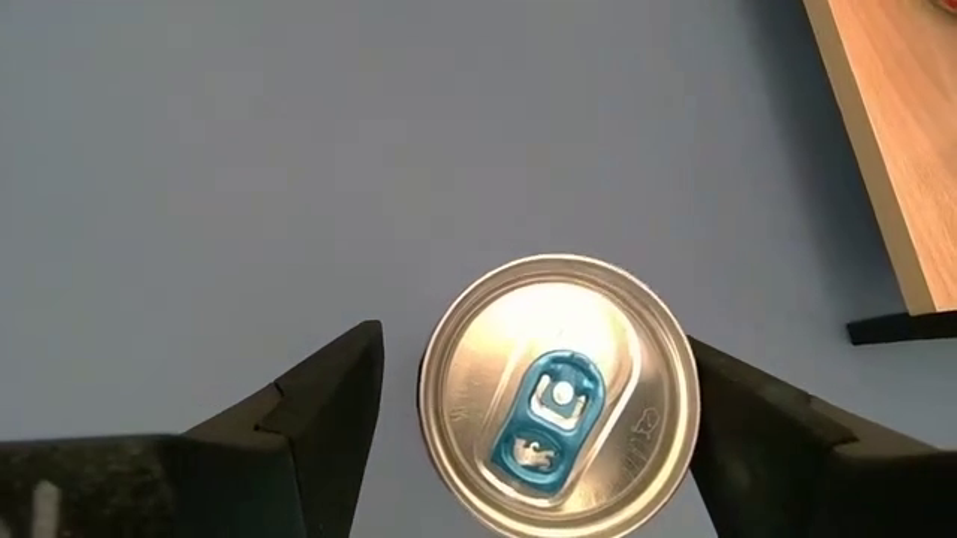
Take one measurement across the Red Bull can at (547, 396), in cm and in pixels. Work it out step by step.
Actual size ≈ 4.9 cm
Edge pixels: (417, 396), (699, 396)
Size in pixels = 699 - 417 = 282 px
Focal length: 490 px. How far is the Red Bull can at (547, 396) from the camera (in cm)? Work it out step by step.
Depth = focal length * actual size / size in pixels = 490 * 4.9 / 282 = 8.5 cm
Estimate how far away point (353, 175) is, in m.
0.23
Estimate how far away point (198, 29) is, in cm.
23.9
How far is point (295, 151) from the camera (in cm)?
22.9
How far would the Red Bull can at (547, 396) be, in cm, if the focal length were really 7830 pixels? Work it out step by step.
Depth = focal length * actual size / size in pixels = 7830 * 4.9 / 282 = 136.1 cm
